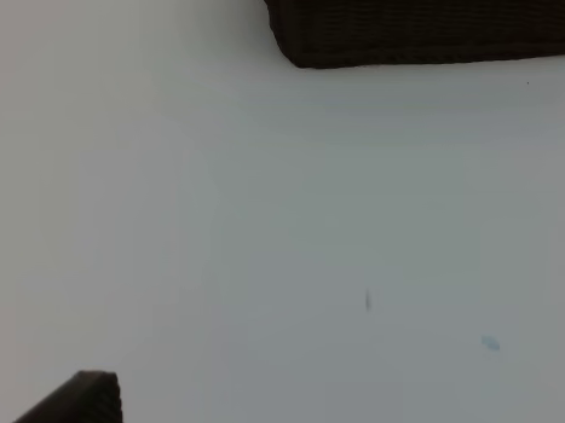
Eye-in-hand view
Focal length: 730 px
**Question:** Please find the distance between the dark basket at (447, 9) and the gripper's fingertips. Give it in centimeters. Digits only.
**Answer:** 41.3

